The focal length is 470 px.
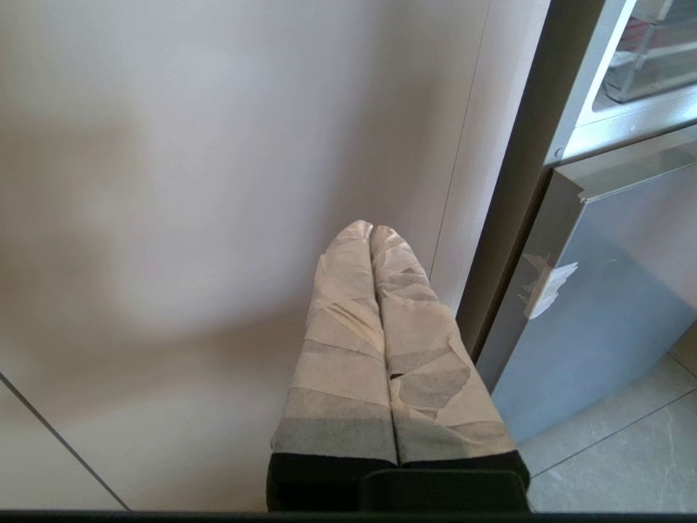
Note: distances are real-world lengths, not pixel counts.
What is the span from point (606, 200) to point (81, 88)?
1.602 feet

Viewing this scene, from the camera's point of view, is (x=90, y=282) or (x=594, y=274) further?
(x=594, y=274)

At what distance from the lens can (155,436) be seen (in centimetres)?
56.5

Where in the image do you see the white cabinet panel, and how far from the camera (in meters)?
(152, 182), 0.344 meters

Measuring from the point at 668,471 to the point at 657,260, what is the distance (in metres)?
0.69

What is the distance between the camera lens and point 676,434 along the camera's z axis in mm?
1167

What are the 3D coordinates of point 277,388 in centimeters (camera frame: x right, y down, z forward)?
(-9.6, 16.9, 62.4)

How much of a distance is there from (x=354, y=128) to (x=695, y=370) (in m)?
1.33

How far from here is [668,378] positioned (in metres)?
1.26

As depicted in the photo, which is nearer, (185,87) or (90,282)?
(185,87)

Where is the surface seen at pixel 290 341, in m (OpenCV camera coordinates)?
(-0.071, 0.095, 0.563)

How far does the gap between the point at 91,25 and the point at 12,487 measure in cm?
50.8

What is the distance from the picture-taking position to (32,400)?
43.1 centimetres

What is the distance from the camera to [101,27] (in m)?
0.27

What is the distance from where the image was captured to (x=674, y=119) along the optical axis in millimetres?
597

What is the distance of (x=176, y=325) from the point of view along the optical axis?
45.3 centimetres

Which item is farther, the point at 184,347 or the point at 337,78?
the point at 184,347

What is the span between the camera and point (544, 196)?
54.6 centimetres
